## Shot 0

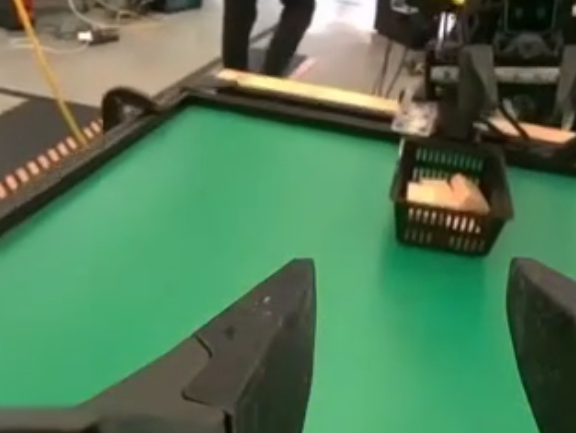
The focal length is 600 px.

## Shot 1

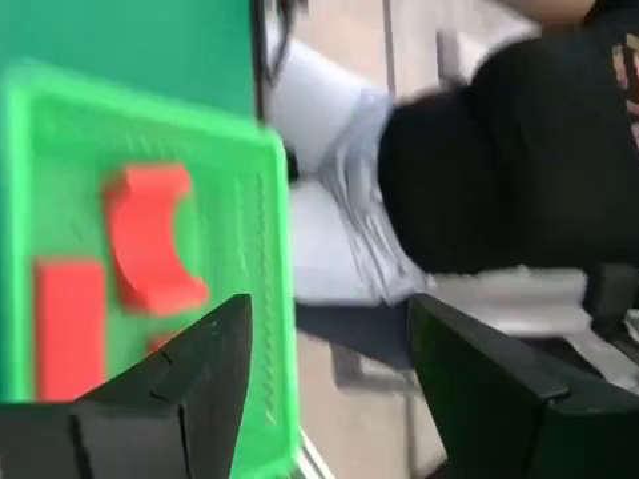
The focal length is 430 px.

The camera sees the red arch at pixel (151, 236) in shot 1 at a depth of 17.8 cm.
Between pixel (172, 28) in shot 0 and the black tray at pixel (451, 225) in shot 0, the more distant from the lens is pixel (172, 28) in shot 0.
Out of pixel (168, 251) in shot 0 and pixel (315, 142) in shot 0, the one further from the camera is pixel (315, 142) in shot 0.
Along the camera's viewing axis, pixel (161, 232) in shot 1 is 18.1 cm out.
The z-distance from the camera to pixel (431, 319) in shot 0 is 46.1 cm.
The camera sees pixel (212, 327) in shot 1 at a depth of 8.2 cm.
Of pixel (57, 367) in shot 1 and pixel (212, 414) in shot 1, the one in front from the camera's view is pixel (212, 414) in shot 1.
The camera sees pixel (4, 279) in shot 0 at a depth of 48.6 cm.
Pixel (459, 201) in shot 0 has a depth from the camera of 58.5 cm.
